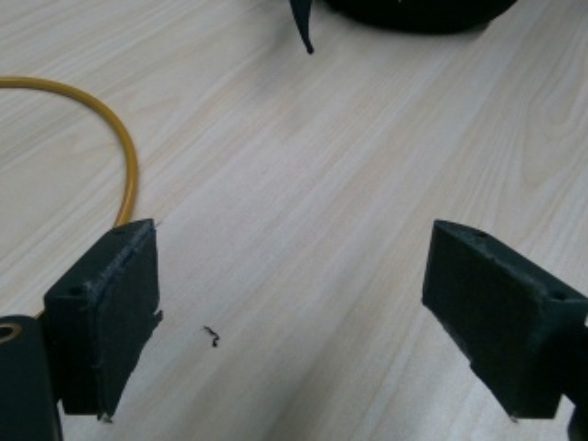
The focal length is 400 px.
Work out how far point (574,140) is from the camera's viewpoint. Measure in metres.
0.21 m
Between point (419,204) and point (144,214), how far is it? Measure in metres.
0.12 m
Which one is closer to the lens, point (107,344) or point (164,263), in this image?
point (107,344)
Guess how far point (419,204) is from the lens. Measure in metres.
0.18 m
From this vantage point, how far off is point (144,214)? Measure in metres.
0.17 m
